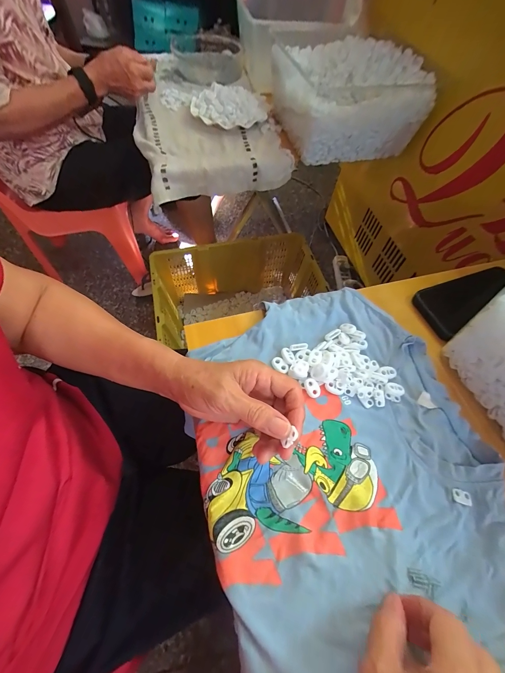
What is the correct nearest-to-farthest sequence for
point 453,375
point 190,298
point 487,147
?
point 453,375 < point 487,147 < point 190,298

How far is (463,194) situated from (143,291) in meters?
0.951

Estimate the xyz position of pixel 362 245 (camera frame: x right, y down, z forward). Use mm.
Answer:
(407, -338, 996)

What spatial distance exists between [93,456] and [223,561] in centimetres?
19.4

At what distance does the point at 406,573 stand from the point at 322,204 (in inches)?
51.41

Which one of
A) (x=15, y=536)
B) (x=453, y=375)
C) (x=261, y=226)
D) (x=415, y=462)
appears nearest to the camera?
(x=15, y=536)

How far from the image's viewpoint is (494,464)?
10.62 inches

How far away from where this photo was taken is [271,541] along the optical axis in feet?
0.801

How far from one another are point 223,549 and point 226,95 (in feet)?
2.829

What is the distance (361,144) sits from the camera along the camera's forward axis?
0.568m

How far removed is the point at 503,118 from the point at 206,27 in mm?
1943

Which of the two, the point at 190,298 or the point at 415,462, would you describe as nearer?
the point at 415,462

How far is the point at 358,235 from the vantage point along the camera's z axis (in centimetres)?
100.2

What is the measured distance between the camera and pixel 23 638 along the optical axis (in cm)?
22.9

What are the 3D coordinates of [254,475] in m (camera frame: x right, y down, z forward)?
(0.002, 0.139, 0.270)

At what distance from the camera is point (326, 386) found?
314mm

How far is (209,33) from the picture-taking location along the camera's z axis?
1.531 m

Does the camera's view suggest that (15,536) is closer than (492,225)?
Yes

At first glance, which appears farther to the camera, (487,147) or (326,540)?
(487,147)

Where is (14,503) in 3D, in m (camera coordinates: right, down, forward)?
(-0.197, 0.138, 0.224)

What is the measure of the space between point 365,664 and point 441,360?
29.6cm

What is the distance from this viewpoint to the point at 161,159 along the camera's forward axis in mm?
576

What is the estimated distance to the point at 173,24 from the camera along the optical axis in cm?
161.9
